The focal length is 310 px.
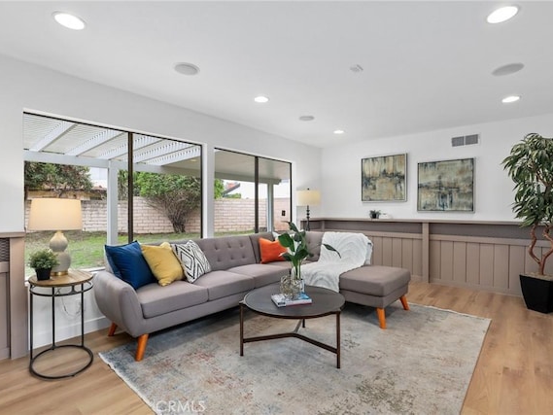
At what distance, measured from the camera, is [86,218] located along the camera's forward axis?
3.29m

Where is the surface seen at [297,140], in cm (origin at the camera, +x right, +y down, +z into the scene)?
(39, -121, 553)

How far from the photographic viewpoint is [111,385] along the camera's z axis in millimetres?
2110

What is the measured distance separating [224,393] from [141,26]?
2516 millimetres

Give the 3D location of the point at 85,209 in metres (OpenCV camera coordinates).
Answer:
(-2.00, 0.02, 3.28)

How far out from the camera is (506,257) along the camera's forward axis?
4.09m

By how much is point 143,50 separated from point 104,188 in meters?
1.61

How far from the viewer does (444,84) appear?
302cm

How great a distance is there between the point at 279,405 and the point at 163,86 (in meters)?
3.00

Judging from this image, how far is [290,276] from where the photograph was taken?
259cm

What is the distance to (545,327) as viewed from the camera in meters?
2.98

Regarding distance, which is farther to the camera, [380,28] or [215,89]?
[215,89]

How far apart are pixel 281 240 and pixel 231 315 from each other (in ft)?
4.35

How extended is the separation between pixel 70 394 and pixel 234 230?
2.86 meters

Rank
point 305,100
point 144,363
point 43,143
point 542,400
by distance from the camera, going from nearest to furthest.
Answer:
point 542,400 → point 144,363 → point 43,143 → point 305,100

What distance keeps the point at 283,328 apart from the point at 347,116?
9.18 ft

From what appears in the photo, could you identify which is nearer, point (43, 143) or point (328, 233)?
point (43, 143)

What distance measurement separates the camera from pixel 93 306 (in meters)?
3.06

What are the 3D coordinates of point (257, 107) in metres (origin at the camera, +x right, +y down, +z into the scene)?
(-0.24, -1.23, 3.80)

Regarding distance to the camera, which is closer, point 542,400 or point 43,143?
point 542,400

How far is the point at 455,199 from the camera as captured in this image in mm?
4532

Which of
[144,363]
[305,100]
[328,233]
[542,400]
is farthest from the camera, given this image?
[328,233]

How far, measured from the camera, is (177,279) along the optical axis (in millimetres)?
3063
